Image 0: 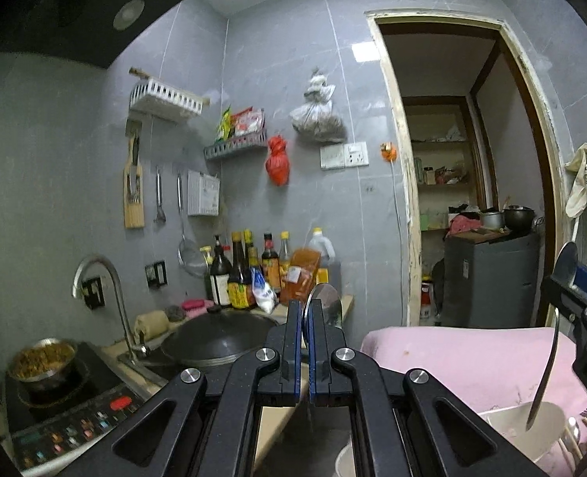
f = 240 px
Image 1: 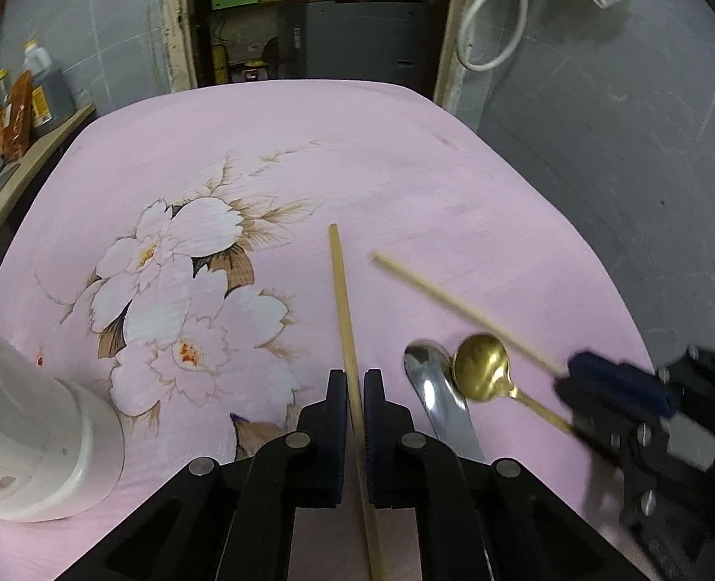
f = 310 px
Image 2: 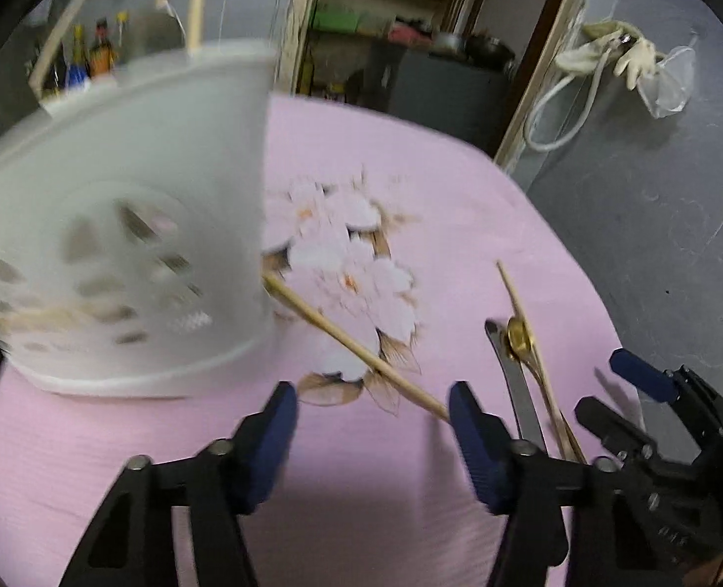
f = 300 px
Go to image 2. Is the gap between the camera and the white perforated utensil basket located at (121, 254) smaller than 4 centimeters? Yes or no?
No.
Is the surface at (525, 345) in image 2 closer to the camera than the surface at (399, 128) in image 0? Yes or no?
Yes.
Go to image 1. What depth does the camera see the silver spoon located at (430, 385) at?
12.0 centimeters.
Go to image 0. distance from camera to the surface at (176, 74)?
72.2 centimeters.
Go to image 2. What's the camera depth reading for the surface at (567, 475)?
5.8 centimeters.
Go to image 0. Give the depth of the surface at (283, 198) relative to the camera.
91.8 centimeters.
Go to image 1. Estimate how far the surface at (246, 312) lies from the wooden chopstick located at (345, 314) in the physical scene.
4.5 centimeters.
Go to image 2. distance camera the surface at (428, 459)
12.6 centimeters.
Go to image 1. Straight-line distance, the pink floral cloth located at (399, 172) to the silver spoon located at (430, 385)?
14.6 centimeters.
